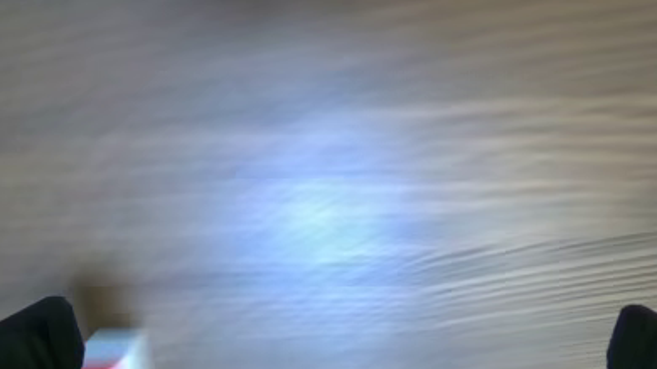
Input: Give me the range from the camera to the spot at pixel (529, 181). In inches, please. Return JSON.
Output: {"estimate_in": 10.2}
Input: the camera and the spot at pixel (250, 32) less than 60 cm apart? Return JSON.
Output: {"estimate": true}
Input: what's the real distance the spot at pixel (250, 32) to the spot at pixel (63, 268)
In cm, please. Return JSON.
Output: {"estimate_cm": 14.9}
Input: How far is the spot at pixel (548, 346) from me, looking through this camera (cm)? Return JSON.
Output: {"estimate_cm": 28.5}
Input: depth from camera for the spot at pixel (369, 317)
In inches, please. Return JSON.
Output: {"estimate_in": 11.1}
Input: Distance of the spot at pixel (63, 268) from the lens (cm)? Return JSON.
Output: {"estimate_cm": 27.6}
